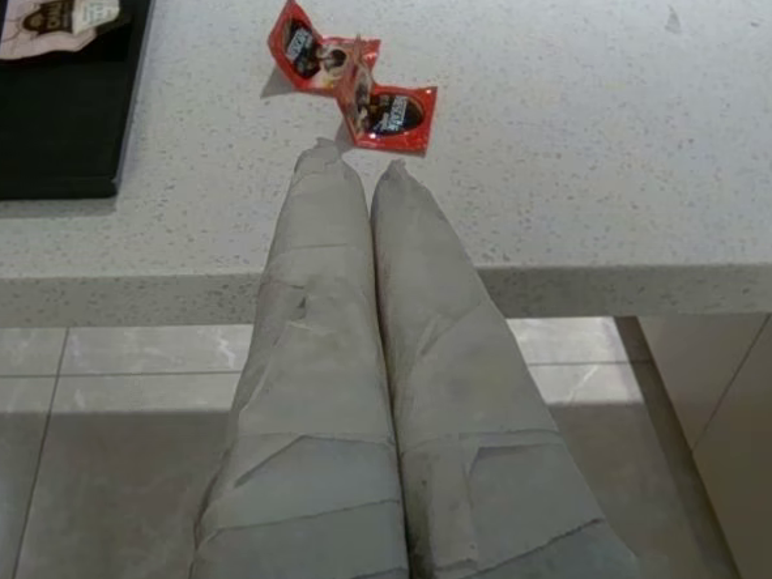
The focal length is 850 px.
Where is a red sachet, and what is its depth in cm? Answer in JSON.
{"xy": [387, 111], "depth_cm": 49.1}
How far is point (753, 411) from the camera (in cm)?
115.9
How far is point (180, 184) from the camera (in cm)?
45.4
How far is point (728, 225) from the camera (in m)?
0.426
